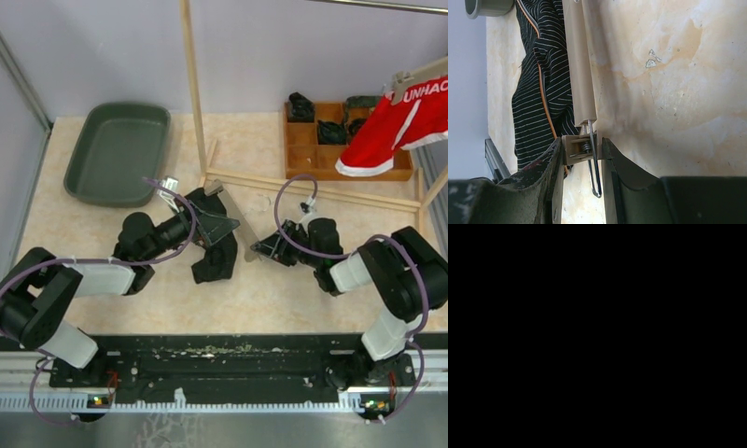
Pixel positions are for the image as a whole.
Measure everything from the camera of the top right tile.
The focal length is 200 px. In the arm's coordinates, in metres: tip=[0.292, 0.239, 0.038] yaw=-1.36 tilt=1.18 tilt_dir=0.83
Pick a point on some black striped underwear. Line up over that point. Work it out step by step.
Black striped underwear: at (538, 93)
Spot straight below the gripper: (614, 138)
Gap right in the picture ~ -0.067 m
Gap up in the picture ~ 0.039 m
Picture right, in the arm's axes = (cos(yaw), sin(yaw)) = (cos(-1.36), sin(-1.36)) = (0.209, -0.978)
Picture up, in the arm's axes = (-sin(yaw), cos(yaw)) = (0.978, 0.209)
Move = gap right * picture right + gap up * picture up = -0.067 * (0.209, -0.978) + 0.039 * (0.978, 0.209) = (0.024, 0.074) m
New position = tip + move = (0.292, 0.239) + (0.024, 0.074) = (0.316, 0.313) m
Length of the move = sqrt(0.024**2 + 0.074**2) = 0.078 m
Lined up already (within 0.02 m)? 0.078 >= 0.02, so no
